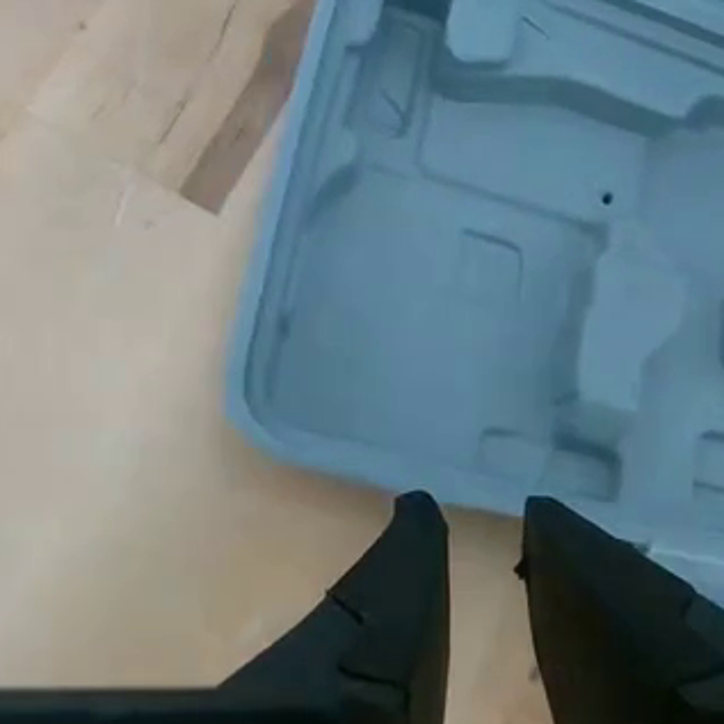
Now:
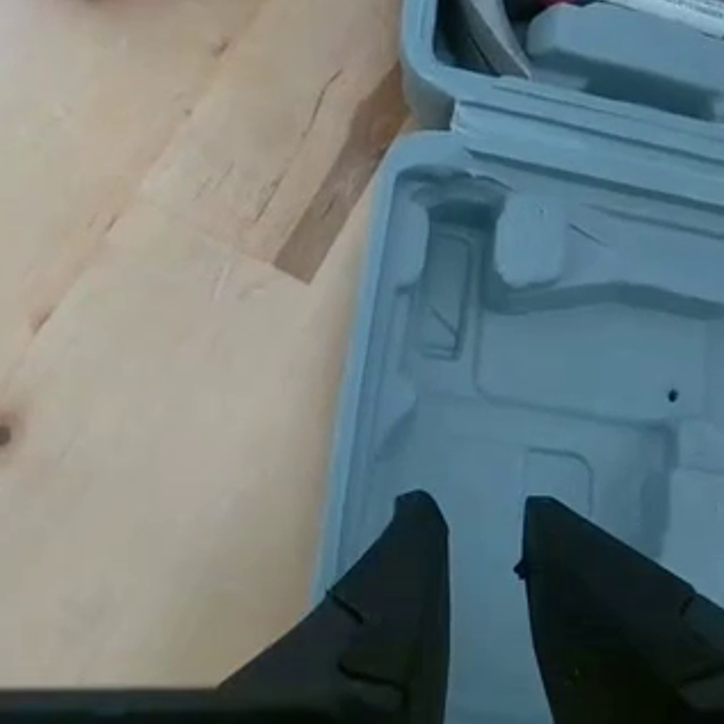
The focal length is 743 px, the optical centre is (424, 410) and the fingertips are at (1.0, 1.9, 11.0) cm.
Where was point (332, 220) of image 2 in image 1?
[243, 146]
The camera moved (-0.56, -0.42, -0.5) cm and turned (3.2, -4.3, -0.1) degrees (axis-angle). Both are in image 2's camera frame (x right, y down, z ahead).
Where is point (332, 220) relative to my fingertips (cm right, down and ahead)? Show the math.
Match in image 1: (243, 146)
Lens distortion: small
Without the rotation = (243, 146) rotated by (-3.2, 4.3, 0.1) degrees = (304, 195)
Disparity in x = 304 - 332 = -28 px
Pixels from centre = 304 - 424 = -120 px
Depth = (focal length × move right - pixels from centre × move ahead) / disparity = (743 × (-0.56) - (-120) × (-0.5)) / (-28) = (-416.08 - 60) / (-28) = -476.08 / (-28) = 17.0 cm
Right of the camera = (x - centre x) × depth / focal length = (332 - 424) × 17.0 / 743 = -2.1 cm
Down from the camera = (y - centre y) × depth / focal length = (220 - 410) × 17.0 / 743 = -4.3 cm
Offset = (right, down, depth) - fingertips = (-2.1, -4.3, 17.0) - (1.0, 1.9, 11.0) = (-3.1, -6.2, 6.0) cm
Is that point where the fingertips would close? no
